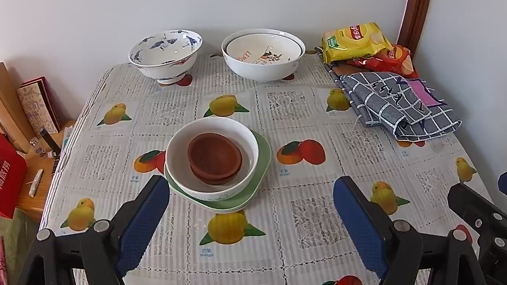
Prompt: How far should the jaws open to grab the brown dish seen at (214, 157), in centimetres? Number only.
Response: 7.3

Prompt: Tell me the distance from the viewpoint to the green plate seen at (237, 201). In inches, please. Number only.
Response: 10.9

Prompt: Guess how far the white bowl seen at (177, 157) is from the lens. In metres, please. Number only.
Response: 0.297

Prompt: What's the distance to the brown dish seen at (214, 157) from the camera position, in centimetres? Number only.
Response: 30.7

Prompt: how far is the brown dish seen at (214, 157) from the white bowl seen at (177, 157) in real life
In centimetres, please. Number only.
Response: 5.1

